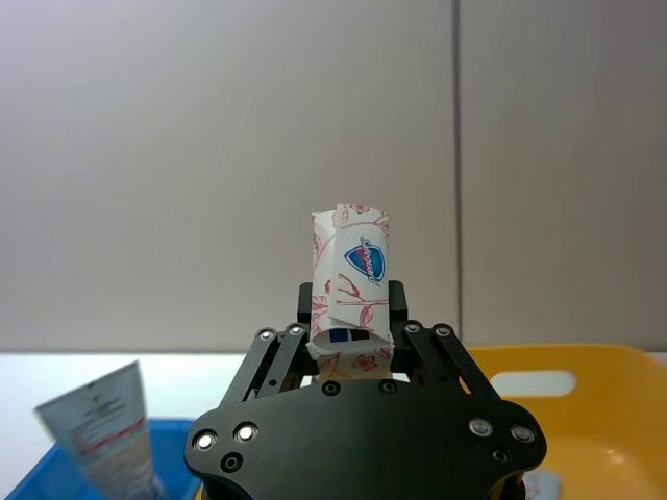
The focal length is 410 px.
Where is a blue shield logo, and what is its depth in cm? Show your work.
Pixel: (365, 257)
Edges: (354, 247), (384, 272)
Span in the image = √((384 - 354)² + (272 - 247)²) = 39 px
True span ≈ 1.4 cm
Distance from the camera = focal length · true span / span in the image = 410 · 1.4 / 39 = 14.7 cm
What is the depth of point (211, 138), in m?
0.473
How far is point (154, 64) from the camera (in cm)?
45.6
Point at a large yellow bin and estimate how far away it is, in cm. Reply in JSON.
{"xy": [606, 429], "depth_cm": 37.4}
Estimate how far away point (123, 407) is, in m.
0.323
